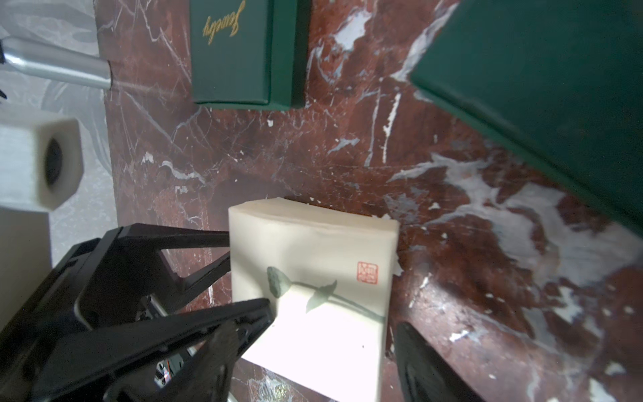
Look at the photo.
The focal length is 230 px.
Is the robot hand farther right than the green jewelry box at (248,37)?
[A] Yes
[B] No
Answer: [A] Yes
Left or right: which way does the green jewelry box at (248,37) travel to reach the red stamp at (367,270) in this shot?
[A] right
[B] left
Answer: [A] right
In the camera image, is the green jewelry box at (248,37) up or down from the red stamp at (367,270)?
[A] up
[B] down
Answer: [A] up
